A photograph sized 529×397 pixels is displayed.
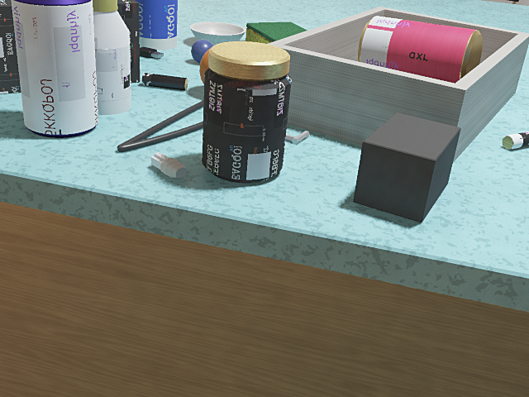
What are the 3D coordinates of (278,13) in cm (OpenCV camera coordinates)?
(2.6, -33.3, 113.1)

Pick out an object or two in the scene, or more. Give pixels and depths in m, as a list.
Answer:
- plug [169,165]: 0.507 m

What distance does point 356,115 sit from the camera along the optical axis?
23.52 inches

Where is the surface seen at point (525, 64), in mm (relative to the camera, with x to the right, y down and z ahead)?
(389, -199, 936)

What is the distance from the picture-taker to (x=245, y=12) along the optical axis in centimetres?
111.5

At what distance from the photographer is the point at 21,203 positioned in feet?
1.670

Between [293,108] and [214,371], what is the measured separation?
771 mm

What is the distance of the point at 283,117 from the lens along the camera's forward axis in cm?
50.1

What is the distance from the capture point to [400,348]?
1.359 meters

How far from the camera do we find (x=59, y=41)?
0.524m

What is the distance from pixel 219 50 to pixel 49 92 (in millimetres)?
162

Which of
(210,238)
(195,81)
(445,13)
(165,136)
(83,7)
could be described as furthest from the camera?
(445,13)

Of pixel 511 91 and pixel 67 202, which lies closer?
pixel 67 202

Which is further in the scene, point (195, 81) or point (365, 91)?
point (195, 81)

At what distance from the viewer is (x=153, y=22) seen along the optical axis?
2.739 ft

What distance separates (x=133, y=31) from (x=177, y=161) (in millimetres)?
249

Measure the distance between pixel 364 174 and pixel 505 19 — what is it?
0.931m

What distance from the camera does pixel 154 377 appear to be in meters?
1.227
